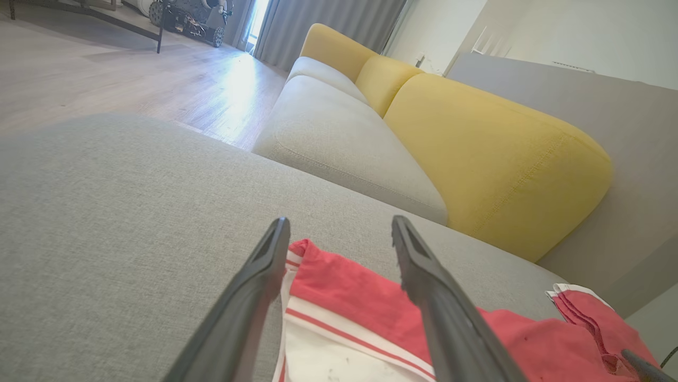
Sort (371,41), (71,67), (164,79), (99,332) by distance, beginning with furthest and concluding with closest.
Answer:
(371,41), (164,79), (71,67), (99,332)

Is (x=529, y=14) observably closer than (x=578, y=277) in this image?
No

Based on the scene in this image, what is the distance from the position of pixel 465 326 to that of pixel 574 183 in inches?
31.53

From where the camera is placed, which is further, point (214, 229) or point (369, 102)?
point (369, 102)

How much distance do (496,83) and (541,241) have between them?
908 mm

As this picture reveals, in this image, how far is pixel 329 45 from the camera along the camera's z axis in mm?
2529

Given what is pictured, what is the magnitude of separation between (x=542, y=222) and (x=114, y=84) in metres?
1.76

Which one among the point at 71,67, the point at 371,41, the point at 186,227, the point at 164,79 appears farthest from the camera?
the point at 371,41

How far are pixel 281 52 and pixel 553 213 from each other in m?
3.48

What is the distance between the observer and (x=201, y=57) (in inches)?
85.39

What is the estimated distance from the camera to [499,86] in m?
1.24

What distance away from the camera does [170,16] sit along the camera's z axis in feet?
7.91

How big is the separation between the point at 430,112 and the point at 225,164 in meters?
1.00

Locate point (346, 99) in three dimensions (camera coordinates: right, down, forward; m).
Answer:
(0.038, -0.511, 1.277)

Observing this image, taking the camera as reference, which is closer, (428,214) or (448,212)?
(428,214)

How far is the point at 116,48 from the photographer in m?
1.49

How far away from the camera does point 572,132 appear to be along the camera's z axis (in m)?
0.61

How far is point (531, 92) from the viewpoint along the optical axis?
1.05 metres

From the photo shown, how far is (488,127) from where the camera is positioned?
2.565 feet

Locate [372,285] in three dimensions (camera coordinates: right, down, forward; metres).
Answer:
(0.029, 0.072, 0.227)

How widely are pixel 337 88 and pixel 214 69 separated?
1156 mm

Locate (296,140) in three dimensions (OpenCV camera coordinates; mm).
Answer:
(-102, -149, 618)

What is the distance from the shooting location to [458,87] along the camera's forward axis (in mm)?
1062
